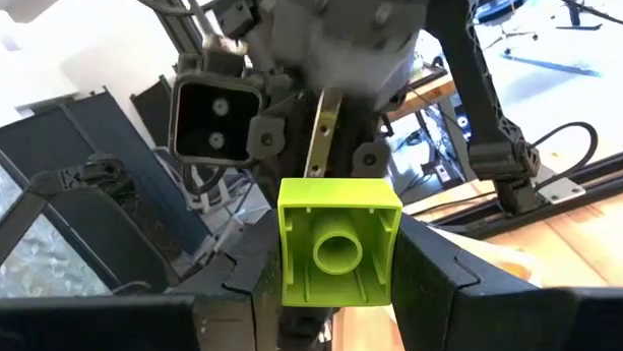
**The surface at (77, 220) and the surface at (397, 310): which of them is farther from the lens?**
surface at (77, 220)

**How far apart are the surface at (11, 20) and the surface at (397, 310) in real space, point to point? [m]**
4.21

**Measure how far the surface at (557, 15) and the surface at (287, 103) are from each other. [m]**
5.08

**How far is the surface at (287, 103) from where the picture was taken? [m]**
0.16

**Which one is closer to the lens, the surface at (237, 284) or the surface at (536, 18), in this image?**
surface at (237, 284)

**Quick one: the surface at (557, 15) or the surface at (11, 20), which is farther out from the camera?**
surface at (557, 15)

